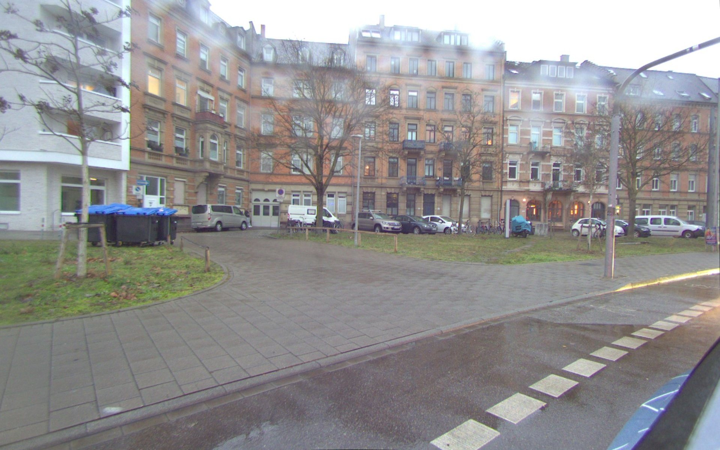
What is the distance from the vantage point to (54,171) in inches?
864

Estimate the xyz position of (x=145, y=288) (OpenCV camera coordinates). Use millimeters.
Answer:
(-3755, 1174, 6657)

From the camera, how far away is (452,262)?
36.7ft

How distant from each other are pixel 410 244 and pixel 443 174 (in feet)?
77.1

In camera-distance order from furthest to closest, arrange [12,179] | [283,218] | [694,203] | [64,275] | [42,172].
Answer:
[694,203] > [283,218] > [12,179] > [42,172] > [64,275]

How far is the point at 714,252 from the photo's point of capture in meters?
17.3

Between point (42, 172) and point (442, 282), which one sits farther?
point (42, 172)

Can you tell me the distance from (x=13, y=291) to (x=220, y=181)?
91.7ft

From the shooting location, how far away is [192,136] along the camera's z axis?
29870mm

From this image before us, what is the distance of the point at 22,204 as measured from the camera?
69.8 ft

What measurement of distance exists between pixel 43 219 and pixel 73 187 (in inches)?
466

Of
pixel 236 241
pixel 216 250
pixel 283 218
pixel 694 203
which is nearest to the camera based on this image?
pixel 216 250

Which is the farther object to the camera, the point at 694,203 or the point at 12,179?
the point at 694,203

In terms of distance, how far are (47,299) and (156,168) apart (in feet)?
77.5

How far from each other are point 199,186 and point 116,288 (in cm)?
2639

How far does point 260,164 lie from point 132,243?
887 inches

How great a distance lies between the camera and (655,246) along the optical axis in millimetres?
19297

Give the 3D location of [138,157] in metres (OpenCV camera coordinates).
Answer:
(-14.77, -4.15, 25.42)

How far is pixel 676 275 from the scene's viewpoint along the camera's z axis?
10764 millimetres

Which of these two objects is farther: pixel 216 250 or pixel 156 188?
pixel 156 188

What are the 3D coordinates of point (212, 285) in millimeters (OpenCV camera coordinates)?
(-2763, 1200, 7204)

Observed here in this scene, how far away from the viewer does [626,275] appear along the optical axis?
9986 mm

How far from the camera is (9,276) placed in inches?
296
